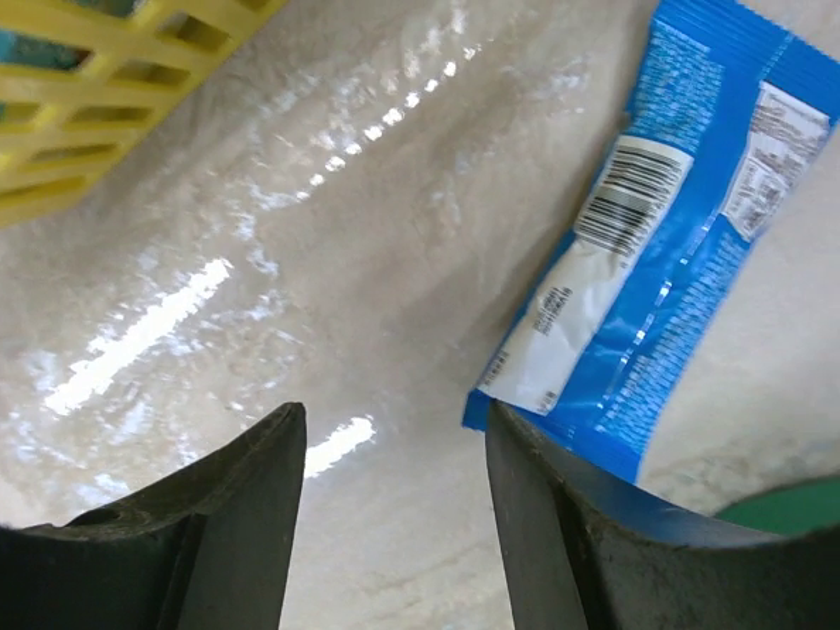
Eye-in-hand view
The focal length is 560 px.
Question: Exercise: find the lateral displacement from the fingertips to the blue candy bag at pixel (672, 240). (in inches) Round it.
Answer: right: 3 in

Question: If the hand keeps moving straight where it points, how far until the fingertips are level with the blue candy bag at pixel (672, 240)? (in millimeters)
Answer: approx. 38 mm

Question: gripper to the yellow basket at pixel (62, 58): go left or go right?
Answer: left

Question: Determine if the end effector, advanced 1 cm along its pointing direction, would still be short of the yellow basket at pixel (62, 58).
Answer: yes

